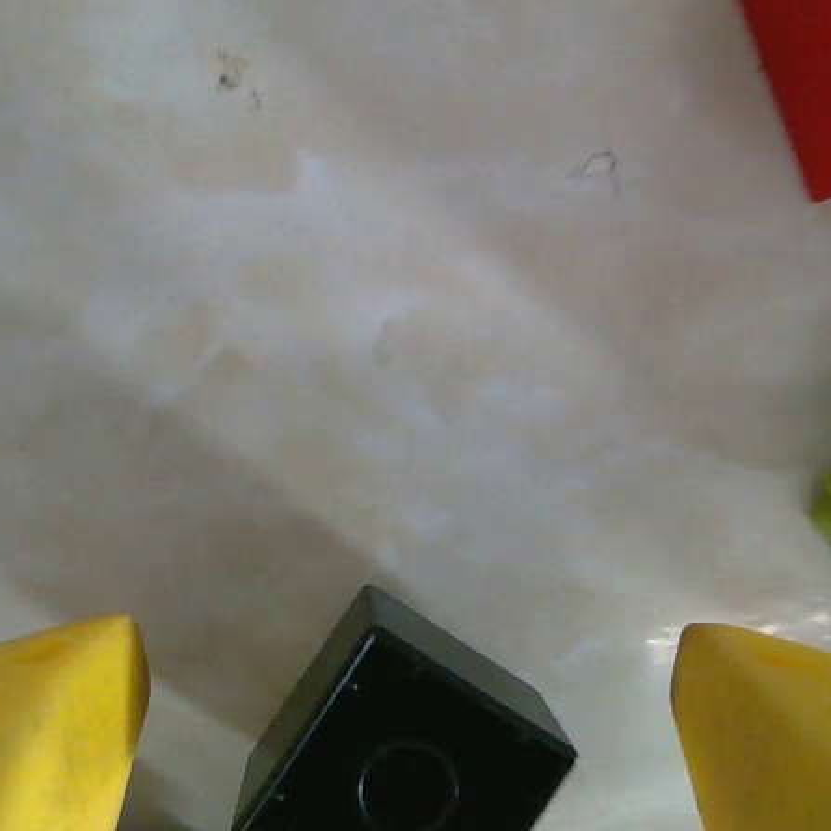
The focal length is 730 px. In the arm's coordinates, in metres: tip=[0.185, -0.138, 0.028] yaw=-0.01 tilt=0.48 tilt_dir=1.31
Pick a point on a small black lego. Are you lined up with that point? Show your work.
Small black lego: at (380, 692)
Spot straight below the gripper: (410, 657)
Error right in the picture ≈ -0.004 m
Error up in the picture ≈ -0.002 m
Picture right, in the arm's axes = (cos(yaw), sin(yaw)) = (cos(-0.01), sin(-0.01)) = (1.000, -0.010)
Picture up, in the arm's axes = (-sin(yaw), cos(yaw)) = (0.010, 1.000)
Move = error right × picture right + error up × picture up = -0.004 × (1.000, -0.010) + (-0.002) × (0.010, 1.000) = (-0.004, -0.002) m
Target = tip + move = (0.185, -0.138) + (-0.004, -0.002) = (0.181, -0.140) m
Distance to move = √((-0.004)² + (-0.002)²) = 0.004 m
Lined up (within 0.02 m)? 0.004 < 0.02, so yes
